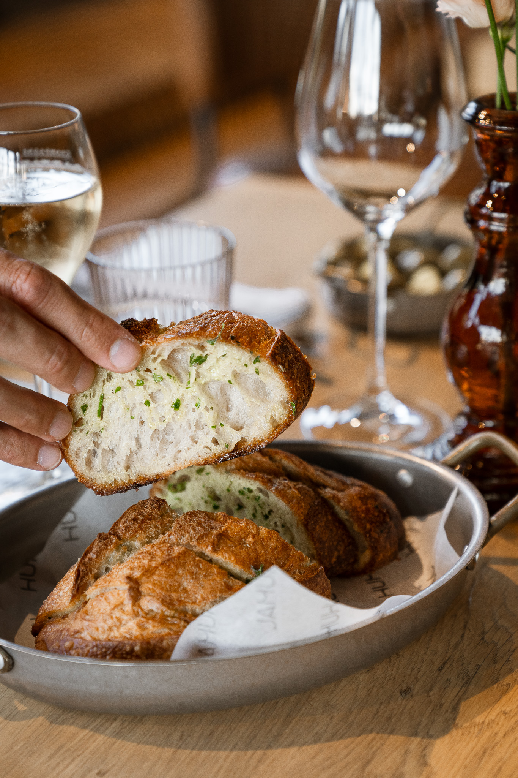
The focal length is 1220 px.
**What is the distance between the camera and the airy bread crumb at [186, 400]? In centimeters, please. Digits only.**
51

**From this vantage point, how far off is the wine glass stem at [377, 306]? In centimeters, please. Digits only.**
70

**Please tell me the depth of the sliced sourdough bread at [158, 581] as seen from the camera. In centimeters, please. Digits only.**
47

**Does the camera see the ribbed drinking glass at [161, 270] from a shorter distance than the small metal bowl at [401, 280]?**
yes

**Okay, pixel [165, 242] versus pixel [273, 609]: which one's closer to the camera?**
pixel [273, 609]

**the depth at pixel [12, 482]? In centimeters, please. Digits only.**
65

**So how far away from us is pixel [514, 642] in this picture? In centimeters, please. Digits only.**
51

